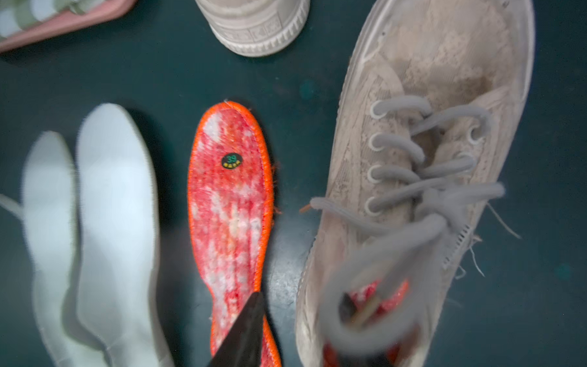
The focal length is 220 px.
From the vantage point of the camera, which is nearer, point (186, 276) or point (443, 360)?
point (443, 360)

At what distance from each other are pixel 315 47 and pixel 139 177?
0.170 meters

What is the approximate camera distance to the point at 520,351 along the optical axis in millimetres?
154

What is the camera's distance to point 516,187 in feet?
0.487

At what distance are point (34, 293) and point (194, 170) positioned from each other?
19.7cm

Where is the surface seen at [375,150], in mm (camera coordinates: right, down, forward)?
(41, -15, 108)

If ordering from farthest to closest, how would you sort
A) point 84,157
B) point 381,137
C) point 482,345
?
point 84,157, point 482,345, point 381,137

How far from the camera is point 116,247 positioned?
187mm

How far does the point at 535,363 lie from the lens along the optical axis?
15.2cm

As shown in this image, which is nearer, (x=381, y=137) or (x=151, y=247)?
(x=381, y=137)

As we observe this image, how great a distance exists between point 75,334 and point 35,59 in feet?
0.812

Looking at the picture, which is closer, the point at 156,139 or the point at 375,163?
the point at 375,163

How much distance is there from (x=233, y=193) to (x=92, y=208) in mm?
132

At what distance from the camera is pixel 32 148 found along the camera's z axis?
0.218 meters

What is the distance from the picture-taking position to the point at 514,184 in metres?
0.148

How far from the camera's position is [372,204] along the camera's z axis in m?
0.106

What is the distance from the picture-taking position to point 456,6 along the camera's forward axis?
0.109 metres

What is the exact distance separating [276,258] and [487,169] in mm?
147

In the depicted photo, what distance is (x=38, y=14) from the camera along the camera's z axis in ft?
0.617

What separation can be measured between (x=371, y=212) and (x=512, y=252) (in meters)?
0.125

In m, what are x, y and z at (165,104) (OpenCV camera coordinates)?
(-0.112, -0.064, 0.190)

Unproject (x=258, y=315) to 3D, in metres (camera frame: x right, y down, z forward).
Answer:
(-0.014, 0.048, 0.085)

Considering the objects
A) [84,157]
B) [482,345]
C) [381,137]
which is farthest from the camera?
[84,157]
